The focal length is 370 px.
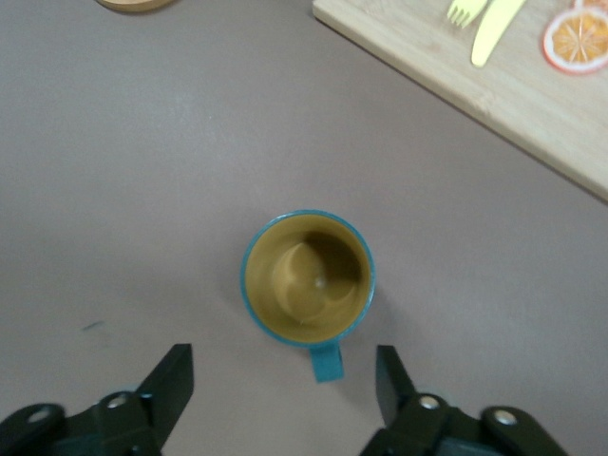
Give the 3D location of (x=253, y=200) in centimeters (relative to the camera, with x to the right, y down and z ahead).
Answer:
(-4.9, -2.8, 33.4)

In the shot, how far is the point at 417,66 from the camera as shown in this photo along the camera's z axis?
0.33 metres

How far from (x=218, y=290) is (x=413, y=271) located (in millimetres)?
168

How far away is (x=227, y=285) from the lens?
1.055 ft

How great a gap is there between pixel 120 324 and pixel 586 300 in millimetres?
393

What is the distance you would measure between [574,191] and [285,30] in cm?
30.4

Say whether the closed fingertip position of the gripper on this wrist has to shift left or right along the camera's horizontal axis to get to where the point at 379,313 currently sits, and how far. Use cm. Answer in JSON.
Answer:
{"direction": "right", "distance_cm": 7.1}

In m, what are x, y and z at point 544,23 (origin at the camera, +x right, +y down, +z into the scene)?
(0.210, -0.185, 0.323)

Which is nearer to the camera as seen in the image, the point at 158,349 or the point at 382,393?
the point at 382,393

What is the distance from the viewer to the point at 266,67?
0.36 meters

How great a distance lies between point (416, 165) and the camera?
0.33 m

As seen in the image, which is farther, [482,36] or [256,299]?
[482,36]

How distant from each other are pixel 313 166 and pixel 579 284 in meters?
0.24

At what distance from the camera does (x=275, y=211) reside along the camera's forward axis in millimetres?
330

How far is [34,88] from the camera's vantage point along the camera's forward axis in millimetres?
375

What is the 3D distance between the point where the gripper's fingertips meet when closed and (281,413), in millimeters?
159

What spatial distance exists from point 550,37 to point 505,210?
156mm

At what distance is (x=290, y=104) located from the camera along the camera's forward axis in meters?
0.35

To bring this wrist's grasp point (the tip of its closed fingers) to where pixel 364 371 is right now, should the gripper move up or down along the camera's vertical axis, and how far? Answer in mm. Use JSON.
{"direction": "down", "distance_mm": 52}

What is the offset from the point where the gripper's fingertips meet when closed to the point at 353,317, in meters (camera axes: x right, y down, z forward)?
(0.039, -0.009, 0.063)

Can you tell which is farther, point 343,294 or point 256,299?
point 343,294

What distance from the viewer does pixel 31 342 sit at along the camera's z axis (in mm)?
326

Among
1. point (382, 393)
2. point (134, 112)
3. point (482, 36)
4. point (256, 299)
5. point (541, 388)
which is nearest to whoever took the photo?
point (382, 393)

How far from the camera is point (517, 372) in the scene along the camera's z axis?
0.950ft

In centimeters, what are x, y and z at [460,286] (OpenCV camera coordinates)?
(12.7, 4.5, 30.5)

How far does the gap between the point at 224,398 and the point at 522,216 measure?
29.4 centimetres

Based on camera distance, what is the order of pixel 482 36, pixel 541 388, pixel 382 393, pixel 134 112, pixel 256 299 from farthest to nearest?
pixel 134 112 > pixel 482 36 > pixel 541 388 > pixel 256 299 > pixel 382 393
